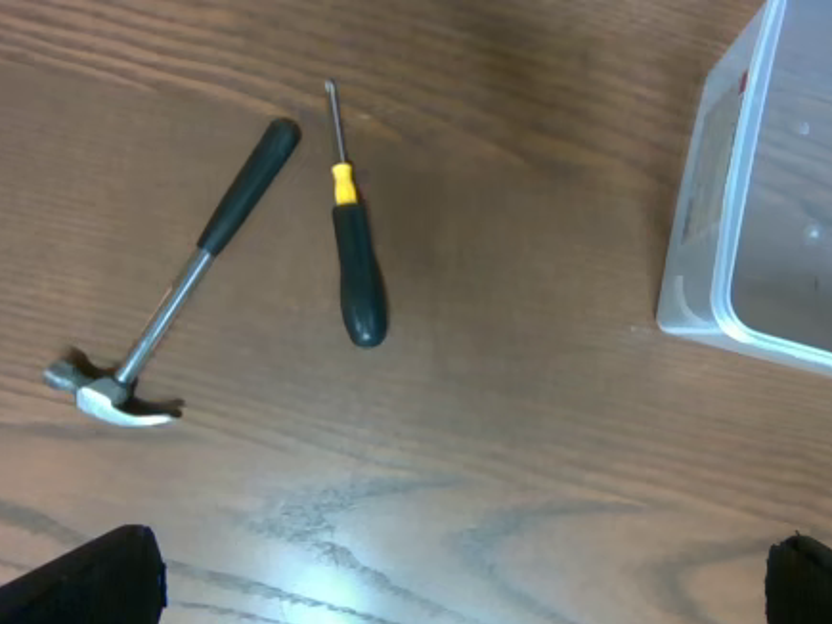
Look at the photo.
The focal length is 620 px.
Is 10 cm more than the distance from the fingertips to the black handle at (x=278, y=144)? Answer in JSON.
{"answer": false}
Should the end effector go left or right so it's aligned with the shiny metal shaft at (x=197, y=267)? Answer in JSON.
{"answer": "left"}
I need to line up with the hammer at (x=104, y=385). How far sideways (cm)? Answer in JSON. Positive means right.
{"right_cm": -18.6}
How far would my fingertips travel in a straight line to get to the screwdriver at (x=362, y=293) (cm)? Answer in JSON.
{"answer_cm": 24.8}
how much further does the gripper need to advance to be level with the shiny metal shaft at (x=197, y=267)
Measure in cm. Answer in JSON.
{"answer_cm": 24.5}
What forward distance along the gripper's pointing direction separates the fingertips from the hammer at (x=104, y=385) (cm)? Answer in JSON.
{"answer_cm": 20.4}
